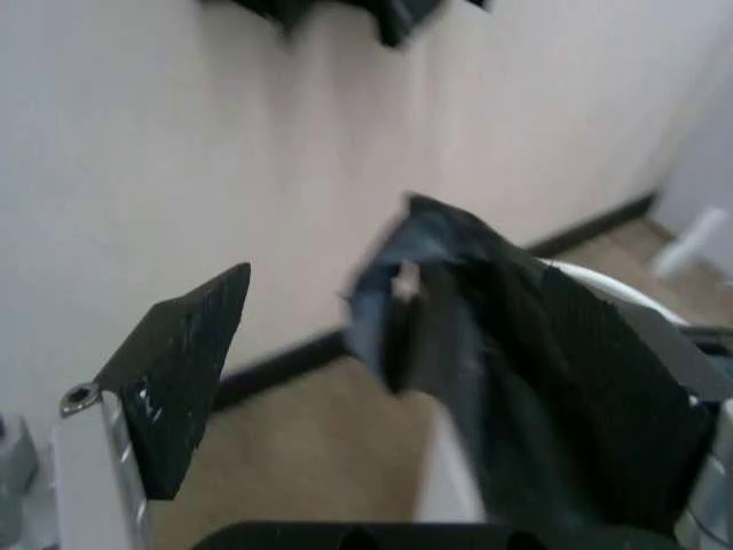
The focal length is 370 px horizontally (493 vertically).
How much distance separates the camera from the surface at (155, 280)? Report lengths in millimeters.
About 393 mm.
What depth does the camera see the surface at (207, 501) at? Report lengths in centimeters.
Around 47.1 cm.
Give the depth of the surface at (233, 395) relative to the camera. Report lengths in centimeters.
Depth: 53.3 cm.
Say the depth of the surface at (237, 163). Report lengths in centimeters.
Its depth is about 37.7 cm.
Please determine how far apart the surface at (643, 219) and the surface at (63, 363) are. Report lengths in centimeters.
roughly 119.7 cm
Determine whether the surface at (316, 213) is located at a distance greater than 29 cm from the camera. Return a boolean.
true
